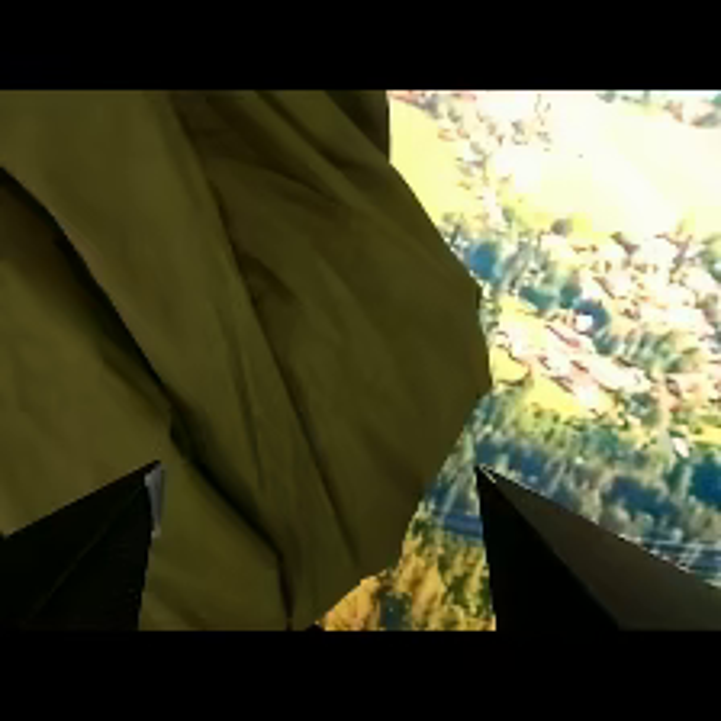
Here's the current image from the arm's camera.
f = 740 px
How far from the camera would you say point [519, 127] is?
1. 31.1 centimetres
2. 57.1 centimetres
1
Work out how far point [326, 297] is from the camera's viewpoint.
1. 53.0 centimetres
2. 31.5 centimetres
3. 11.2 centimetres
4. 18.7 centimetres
2
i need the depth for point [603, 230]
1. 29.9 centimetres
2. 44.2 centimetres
1
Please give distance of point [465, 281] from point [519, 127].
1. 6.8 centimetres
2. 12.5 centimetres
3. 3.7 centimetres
1
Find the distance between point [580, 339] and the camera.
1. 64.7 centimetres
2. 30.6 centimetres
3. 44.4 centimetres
2
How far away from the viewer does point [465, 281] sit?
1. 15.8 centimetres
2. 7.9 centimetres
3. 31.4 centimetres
3
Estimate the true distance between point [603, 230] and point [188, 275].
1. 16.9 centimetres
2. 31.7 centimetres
1
